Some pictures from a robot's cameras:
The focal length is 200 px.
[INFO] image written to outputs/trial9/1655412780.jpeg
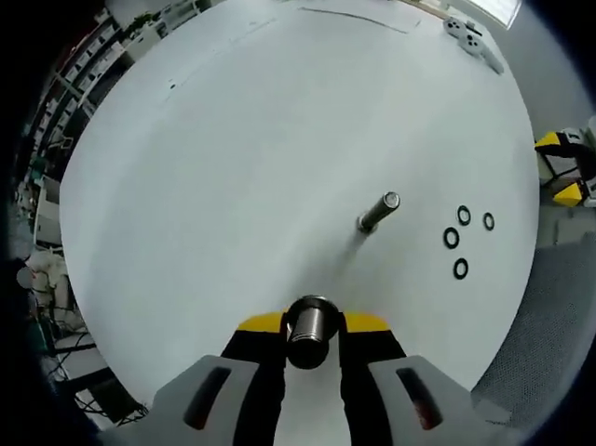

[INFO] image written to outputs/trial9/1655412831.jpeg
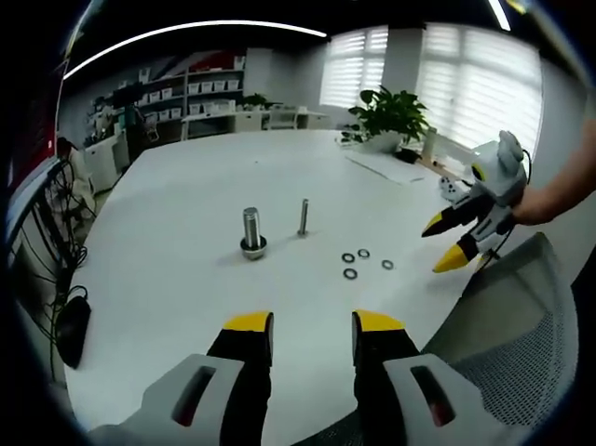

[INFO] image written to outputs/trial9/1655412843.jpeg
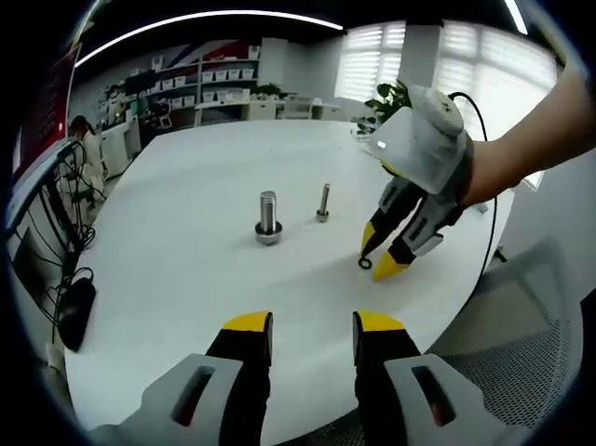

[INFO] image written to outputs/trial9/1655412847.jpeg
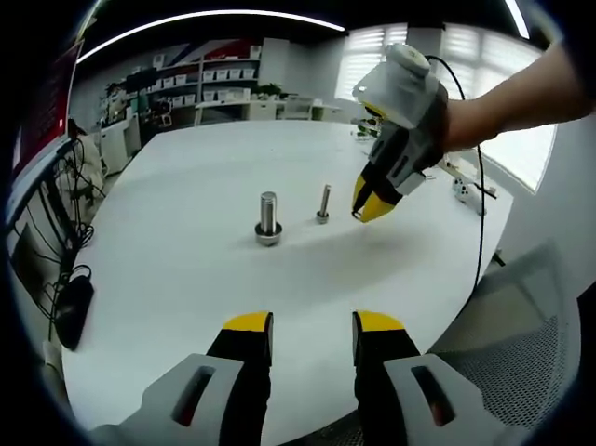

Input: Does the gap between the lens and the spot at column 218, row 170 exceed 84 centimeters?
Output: No
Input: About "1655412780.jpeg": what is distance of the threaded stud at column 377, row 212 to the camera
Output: Approximately 10.2 centimeters
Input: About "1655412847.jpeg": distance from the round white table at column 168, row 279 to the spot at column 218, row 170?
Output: Approximately 29.8 centimeters
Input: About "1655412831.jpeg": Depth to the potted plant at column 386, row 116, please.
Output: Approximately 79.5 centimeters
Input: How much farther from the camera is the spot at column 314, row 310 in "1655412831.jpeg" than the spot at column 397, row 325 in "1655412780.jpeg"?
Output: 7.2 centimeters
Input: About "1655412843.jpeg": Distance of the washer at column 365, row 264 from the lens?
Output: Approximately 24.6 centimeters
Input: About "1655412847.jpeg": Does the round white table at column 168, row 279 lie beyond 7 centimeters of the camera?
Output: Yes
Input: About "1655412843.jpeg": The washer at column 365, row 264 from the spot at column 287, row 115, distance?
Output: Approximately 307.0 centimeters
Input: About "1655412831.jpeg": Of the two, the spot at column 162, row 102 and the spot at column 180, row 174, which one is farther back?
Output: The spot at column 162, row 102
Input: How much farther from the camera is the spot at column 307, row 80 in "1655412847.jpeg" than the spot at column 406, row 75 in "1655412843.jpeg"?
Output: 202.2 centimeters
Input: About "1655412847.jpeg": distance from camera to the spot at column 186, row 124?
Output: Approximately 334.8 centimeters
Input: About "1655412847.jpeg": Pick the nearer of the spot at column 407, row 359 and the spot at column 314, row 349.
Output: The spot at column 407, row 359
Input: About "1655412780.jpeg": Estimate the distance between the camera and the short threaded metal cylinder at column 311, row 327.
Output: Approximately 8.0 centimeters
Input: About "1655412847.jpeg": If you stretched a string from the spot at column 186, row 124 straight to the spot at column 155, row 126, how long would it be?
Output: Approximately 74.9 centimeters
